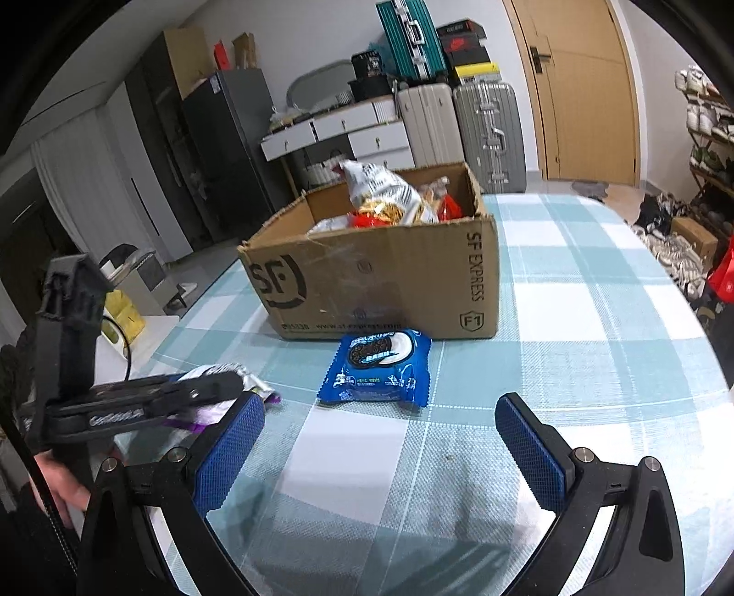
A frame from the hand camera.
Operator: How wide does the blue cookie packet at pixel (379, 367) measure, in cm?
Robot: 4.8 centimeters
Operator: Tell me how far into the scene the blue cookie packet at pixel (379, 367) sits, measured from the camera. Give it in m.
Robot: 0.181 meters
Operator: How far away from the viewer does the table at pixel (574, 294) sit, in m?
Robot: 0.212 meters
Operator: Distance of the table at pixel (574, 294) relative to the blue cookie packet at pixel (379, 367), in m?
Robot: 0.188 meters
